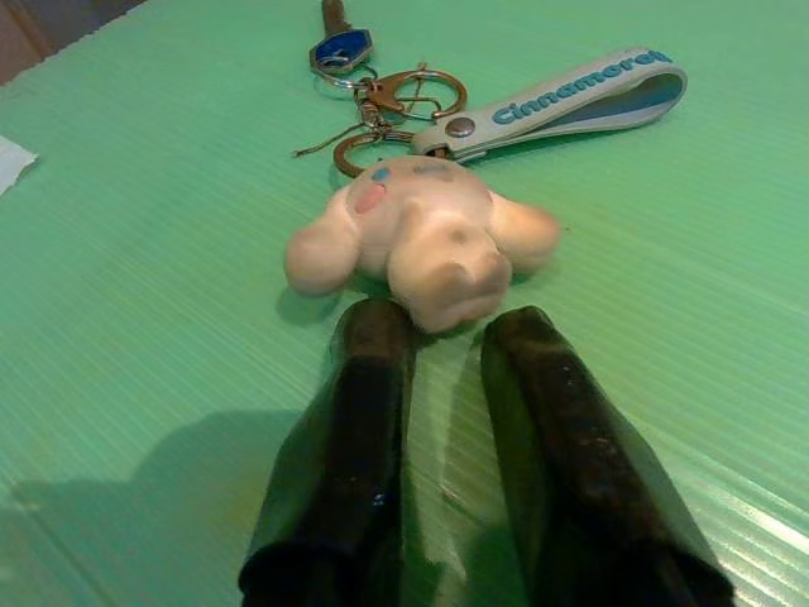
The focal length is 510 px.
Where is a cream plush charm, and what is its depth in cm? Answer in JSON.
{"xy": [424, 239], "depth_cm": 9.9}
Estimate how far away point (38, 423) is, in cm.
10.5
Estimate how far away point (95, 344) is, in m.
0.115
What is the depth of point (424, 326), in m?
0.100
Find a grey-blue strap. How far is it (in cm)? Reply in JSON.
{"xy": [577, 90], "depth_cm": 13.0}
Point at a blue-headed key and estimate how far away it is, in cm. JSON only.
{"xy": [343, 52], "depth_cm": 16.4}
